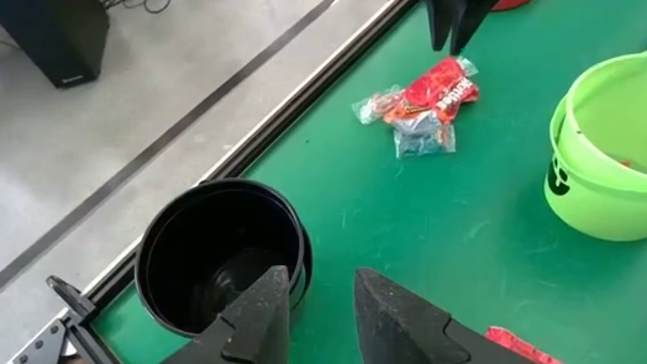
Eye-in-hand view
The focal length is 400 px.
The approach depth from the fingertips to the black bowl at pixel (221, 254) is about 30.1 cm.
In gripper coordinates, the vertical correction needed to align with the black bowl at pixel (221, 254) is 13.6 cm down.
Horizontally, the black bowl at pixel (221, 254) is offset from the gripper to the left.
